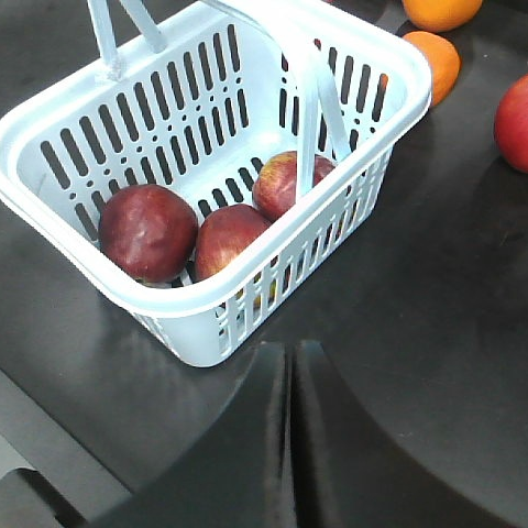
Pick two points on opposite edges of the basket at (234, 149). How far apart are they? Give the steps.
Physical size ≈ 22.6 cm
Opposite edges: (95, 31), (342, 241)
Size in the image = √((342 − 95)² + (241 − 31)²) = 324 px
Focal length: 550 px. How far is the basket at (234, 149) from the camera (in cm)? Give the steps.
Distance = focal length × physical size / size in the image = 550 × 22.6 / 324 = 38.4 cm
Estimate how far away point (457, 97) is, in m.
0.57
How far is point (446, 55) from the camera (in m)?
0.51
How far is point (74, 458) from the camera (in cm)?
30.9
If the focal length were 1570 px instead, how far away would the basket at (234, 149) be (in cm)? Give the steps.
Distance = focal length × physical size / size in the image = 1570 × 22.6 / 324 = 109.5 cm
